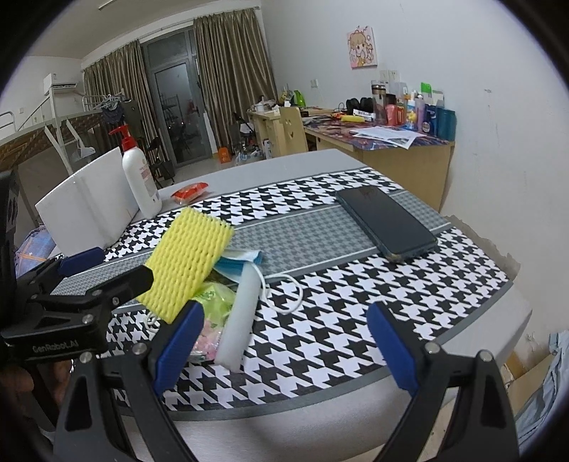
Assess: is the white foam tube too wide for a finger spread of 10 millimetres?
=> yes
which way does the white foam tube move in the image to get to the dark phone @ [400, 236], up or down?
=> up
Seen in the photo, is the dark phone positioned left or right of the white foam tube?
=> right
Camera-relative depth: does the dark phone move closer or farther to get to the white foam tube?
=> closer
